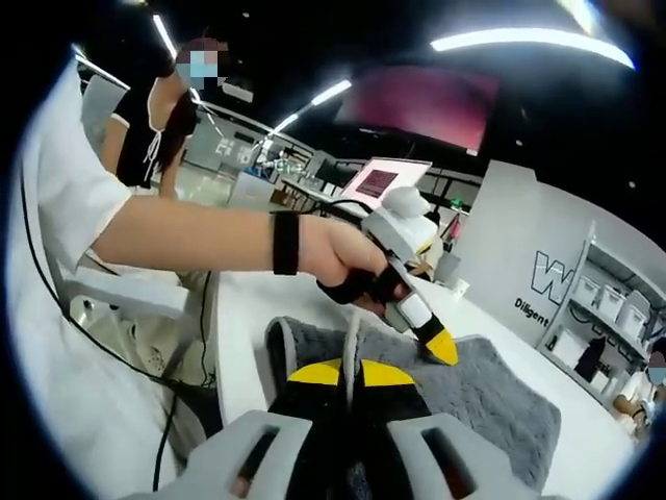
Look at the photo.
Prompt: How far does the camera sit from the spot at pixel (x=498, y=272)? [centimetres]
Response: 224cm.

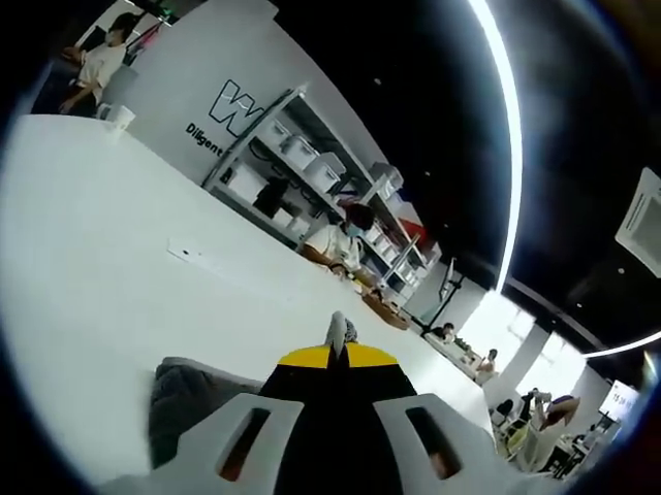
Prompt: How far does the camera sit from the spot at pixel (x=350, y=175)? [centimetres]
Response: 296cm.

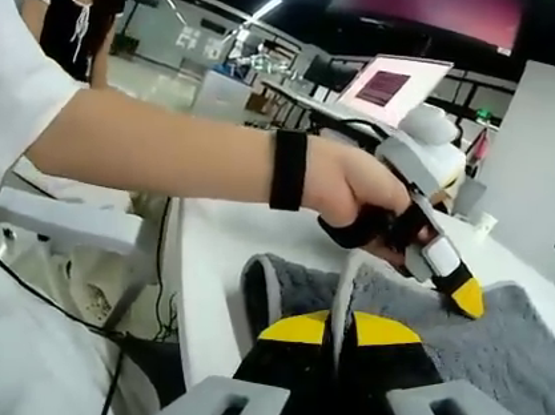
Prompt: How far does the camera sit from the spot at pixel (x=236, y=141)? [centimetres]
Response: 20cm.

